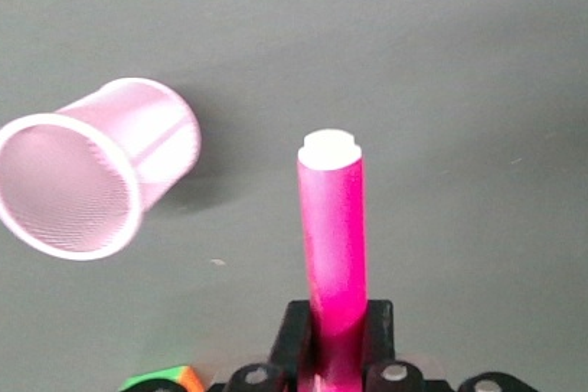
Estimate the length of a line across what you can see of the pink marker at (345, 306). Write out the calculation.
Actual span ~ 1.4 cm
Edges: (313, 309), (367, 305)
Apparent span = sqrt((367 - 313)**2 + (309 - 305)**2) = 54 px
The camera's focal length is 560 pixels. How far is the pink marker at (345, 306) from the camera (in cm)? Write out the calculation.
Distance from the camera = focal length * actual span / apparent span = 560 * 1.4 / 54 = 14.5 cm
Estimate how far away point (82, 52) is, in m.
0.382
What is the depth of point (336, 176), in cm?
13.1
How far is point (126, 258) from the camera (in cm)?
44.2
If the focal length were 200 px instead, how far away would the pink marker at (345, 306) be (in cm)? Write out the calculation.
Distance from the camera = focal length * actual span / apparent span = 200 * 1.4 / 54 = 5.2 cm
